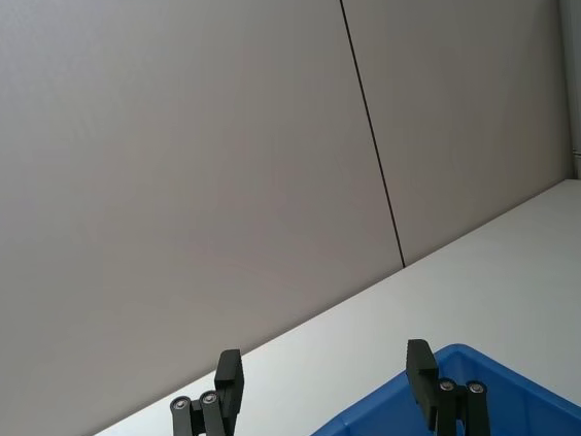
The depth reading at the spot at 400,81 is 59 centimetres.
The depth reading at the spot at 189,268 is 50 centimetres.
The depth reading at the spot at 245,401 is 45 centimetres.
